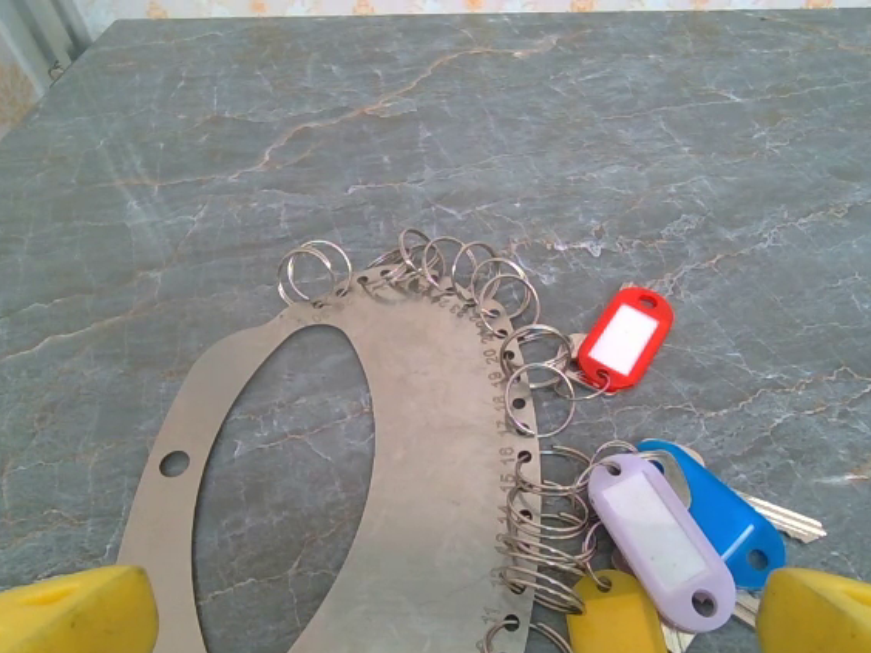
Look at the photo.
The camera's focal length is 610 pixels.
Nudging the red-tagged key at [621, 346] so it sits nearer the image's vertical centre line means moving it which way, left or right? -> left
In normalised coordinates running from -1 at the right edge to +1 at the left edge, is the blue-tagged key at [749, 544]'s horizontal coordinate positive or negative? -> negative
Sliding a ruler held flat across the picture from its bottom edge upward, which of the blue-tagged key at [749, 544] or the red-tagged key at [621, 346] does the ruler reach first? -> the blue-tagged key
